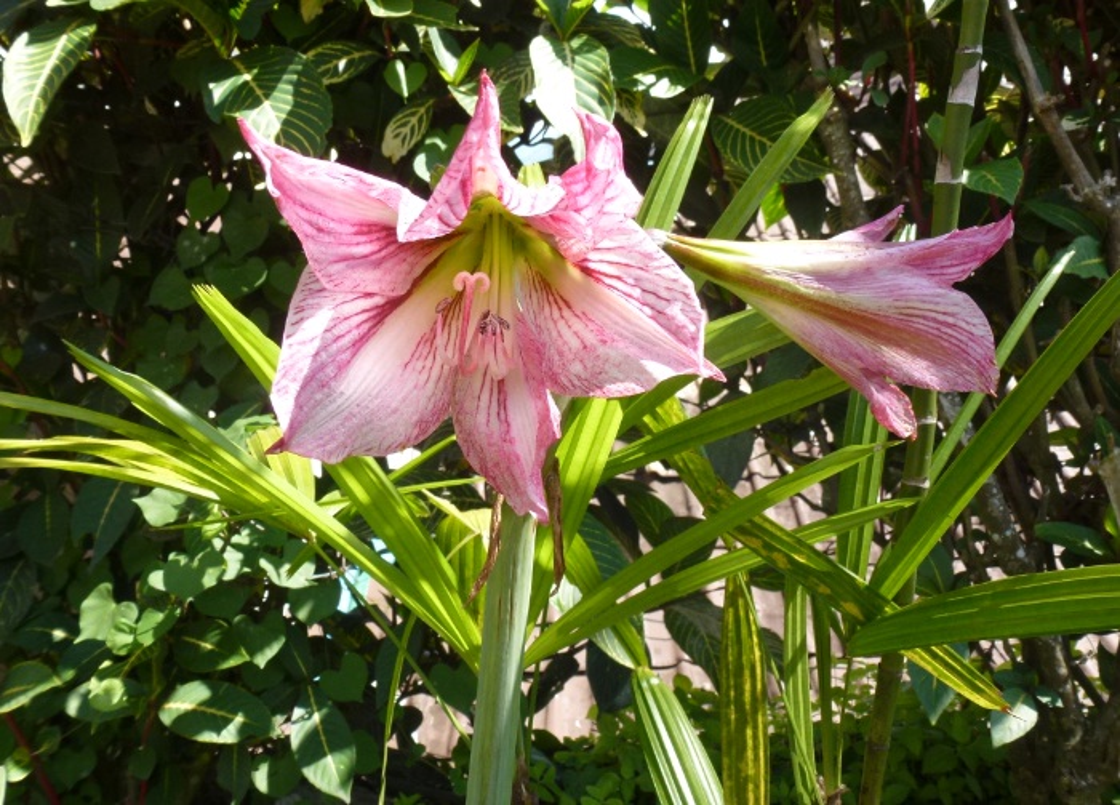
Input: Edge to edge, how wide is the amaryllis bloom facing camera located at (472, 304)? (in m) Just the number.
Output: 0.136
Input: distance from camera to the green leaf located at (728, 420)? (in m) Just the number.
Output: 0.609
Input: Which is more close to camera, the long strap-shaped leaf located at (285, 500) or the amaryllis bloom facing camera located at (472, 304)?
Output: amaryllis bloom facing camera
